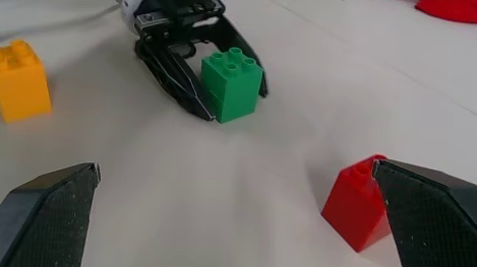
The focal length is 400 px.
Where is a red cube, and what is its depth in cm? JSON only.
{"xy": [353, 211], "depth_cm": 21.8}
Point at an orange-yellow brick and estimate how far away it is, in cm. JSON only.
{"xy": [14, 69], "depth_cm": 24.7}
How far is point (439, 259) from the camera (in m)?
0.074
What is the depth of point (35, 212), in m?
0.069
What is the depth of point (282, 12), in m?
0.454
